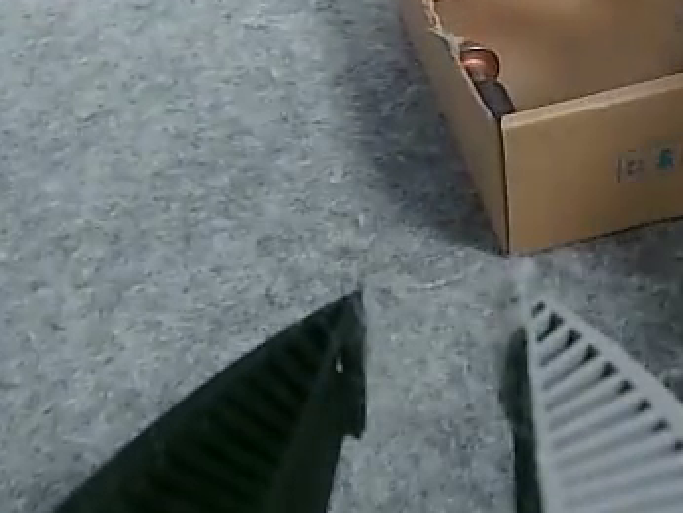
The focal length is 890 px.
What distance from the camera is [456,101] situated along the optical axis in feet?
0.861

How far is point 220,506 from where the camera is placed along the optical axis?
0.094 metres

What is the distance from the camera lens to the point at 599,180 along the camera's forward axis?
0.231 meters

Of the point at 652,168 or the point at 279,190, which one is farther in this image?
the point at 279,190

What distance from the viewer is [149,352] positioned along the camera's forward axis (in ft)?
0.818

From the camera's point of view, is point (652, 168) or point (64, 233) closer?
point (652, 168)

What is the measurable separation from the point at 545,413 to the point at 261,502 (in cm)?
3.3

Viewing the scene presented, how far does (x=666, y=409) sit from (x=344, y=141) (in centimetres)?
21.3

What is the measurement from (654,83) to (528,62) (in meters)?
0.105

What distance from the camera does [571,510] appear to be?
0.087m

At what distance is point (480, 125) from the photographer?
23.7cm

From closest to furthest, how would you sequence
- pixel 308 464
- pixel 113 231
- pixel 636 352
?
pixel 308 464 < pixel 636 352 < pixel 113 231

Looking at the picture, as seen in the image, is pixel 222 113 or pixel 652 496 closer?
pixel 652 496

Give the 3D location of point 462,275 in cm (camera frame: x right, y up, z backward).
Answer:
(3.4, -0.5, -25.1)

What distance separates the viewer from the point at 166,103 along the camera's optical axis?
334mm

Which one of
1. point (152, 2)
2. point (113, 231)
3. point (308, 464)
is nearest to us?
point (308, 464)

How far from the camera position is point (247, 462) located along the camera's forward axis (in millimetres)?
100

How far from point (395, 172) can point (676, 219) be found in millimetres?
87

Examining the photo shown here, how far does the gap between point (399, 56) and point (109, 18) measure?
13.7 centimetres

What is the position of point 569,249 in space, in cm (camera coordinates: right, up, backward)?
(6.5, 0.2, -25.0)

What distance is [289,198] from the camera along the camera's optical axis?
28.5 cm

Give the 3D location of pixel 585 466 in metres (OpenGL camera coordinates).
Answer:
(0.025, -0.022, -0.093)

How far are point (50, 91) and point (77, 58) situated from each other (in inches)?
0.92
